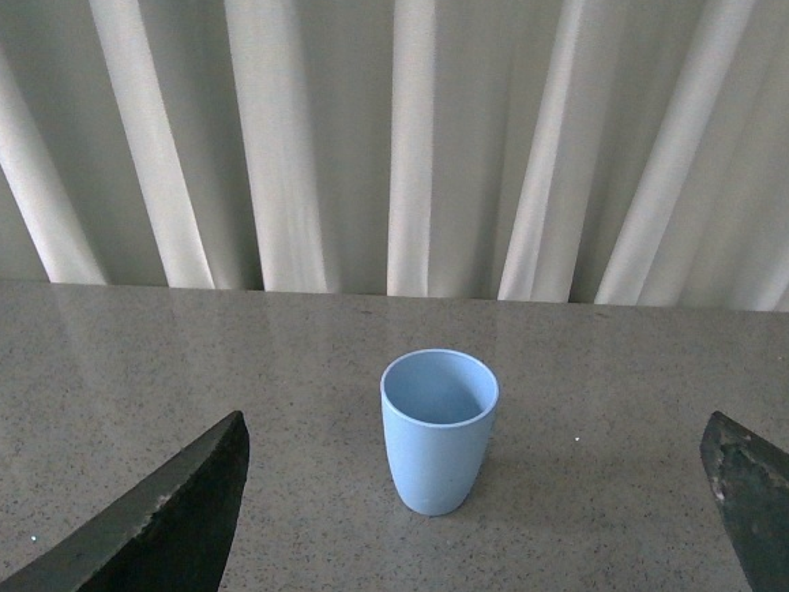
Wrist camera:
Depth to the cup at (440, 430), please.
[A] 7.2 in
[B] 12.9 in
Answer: [B]
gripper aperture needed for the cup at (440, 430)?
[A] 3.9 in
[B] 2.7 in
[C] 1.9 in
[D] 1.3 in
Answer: [B]
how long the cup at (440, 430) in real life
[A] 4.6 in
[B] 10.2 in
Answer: [A]
